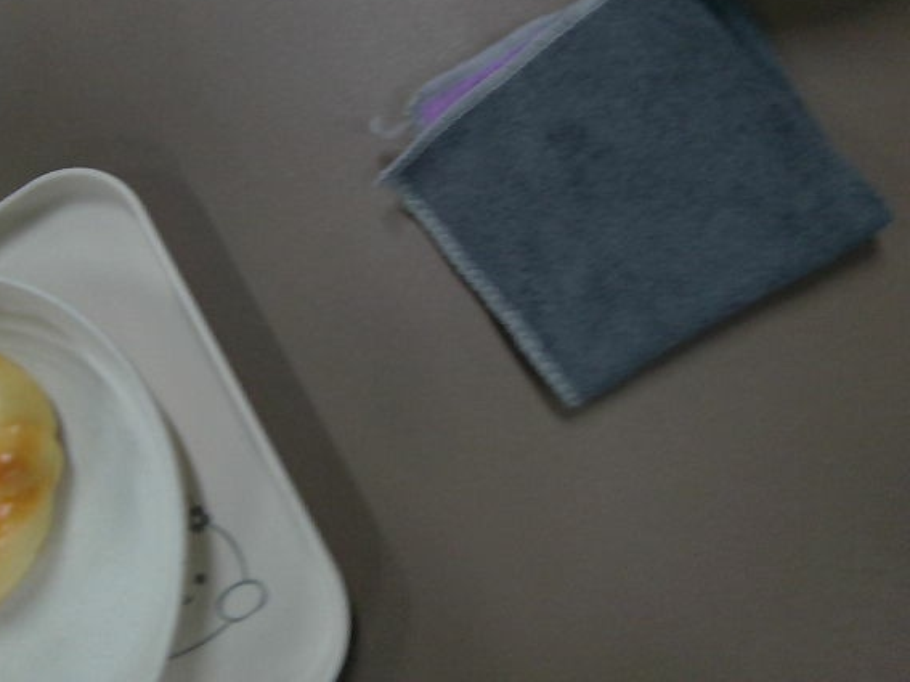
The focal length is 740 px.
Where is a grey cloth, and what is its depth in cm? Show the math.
Location: (637, 180)
Endpoints: (473, 289), (784, 75)
Span in pixels = √((784 − 473)² + (289 − 75)²) = 378 px
Actual span ≈ 12.9 cm
Depth = focal length × actual span ÷ span in pixels = 740 × 12.9 ÷ 378 = 25.3 cm
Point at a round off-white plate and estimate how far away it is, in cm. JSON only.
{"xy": [92, 613], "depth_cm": 25.6}
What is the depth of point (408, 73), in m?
0.285
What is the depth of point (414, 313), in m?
0.270
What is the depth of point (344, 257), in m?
0.278
